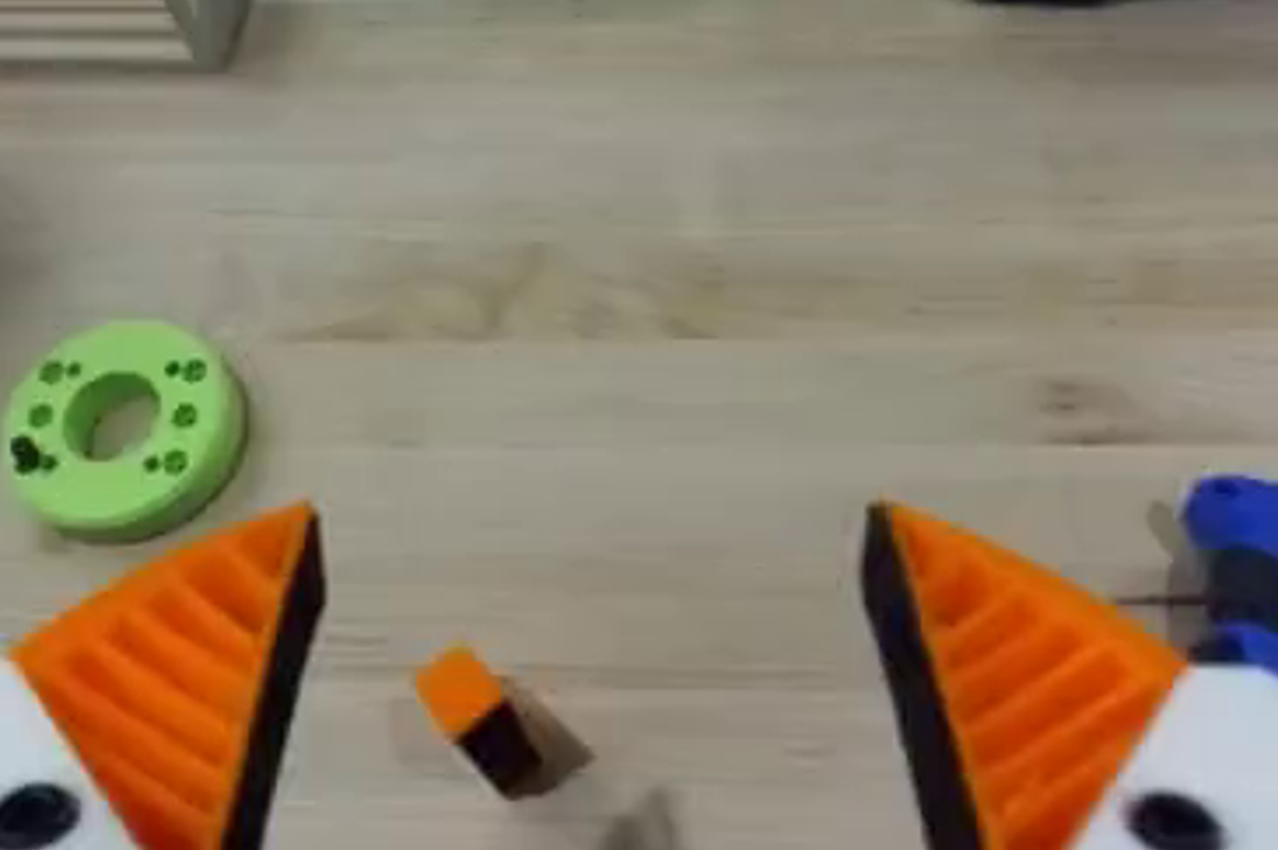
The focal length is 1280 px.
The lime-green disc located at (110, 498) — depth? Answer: 46.5 centimetres from the camera.
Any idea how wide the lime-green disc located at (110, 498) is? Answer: It measures about 9.1 centimetres.
